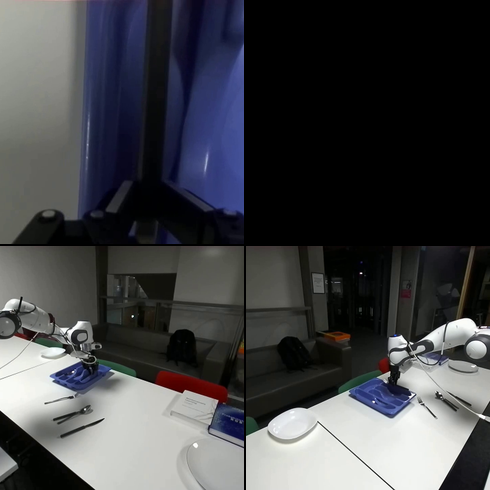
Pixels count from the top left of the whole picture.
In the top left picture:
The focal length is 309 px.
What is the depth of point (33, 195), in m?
0.240
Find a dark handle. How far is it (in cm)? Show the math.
Location: (157, 90)
Endpoints: (143, 90), (167, 91)
Span in the image = sqrt((167 - 143)^2 + (91 - 90)^2) = 24 px
Real span: about 1.1 cm
Depth = focal length * real span / span in the image = 309 * 1.1 / 24 = 14.2 cm
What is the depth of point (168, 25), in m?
0.140
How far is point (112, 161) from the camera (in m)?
0.218
